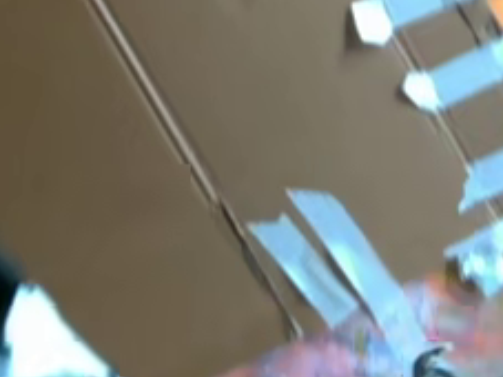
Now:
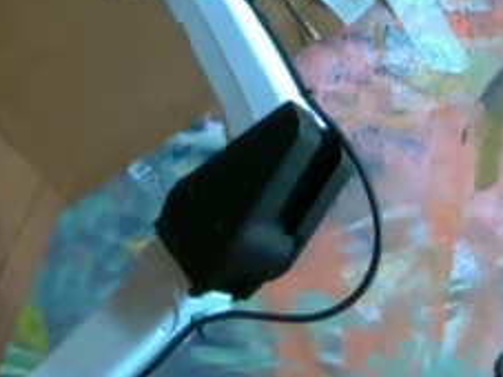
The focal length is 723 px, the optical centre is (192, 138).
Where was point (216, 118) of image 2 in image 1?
out of view
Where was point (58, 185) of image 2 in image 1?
out of view
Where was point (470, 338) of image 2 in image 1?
out of view
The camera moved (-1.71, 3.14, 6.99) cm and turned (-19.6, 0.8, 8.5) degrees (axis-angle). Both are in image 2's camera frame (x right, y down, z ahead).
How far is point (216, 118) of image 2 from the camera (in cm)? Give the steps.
In image 1: out of view, so can't triangulate
Depth ≈ 100.9 cm
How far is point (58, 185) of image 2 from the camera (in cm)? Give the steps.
In image 1: out of view, so can't triangulate
Depth ≈ 107.5 cm
